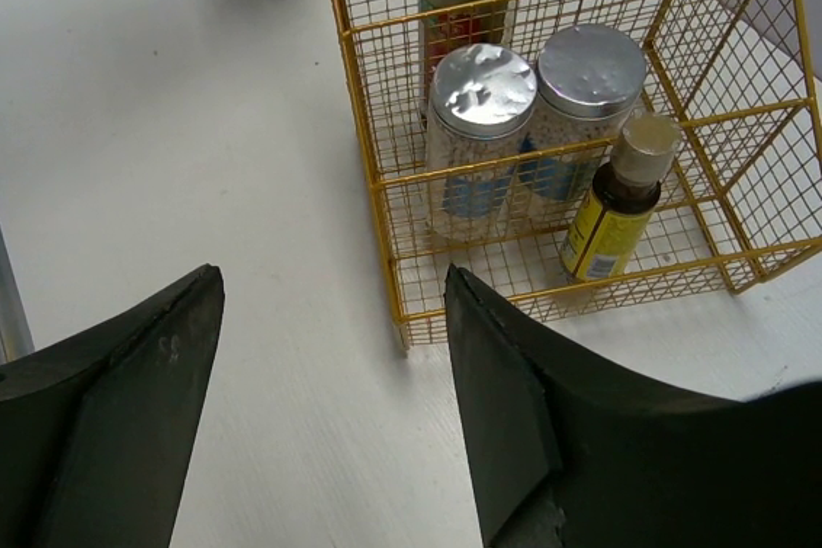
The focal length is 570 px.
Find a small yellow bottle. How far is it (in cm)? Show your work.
Pixel: (620, 201)
Opposite edges: (591, 185), (651, 213)
Size in pixels = √((651 - 591)² + (213 - 185)²) = 66 px
Physical size ≈ 3.6 cm
Distance = focal length × physical size / size in pixels = 570 × 3.6 / 66 = 31.1 cm
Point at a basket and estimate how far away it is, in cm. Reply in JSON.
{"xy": [726, 215], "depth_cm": 41.8}
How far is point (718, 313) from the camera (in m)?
0.42
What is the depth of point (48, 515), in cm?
6.8
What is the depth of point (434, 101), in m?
0.32
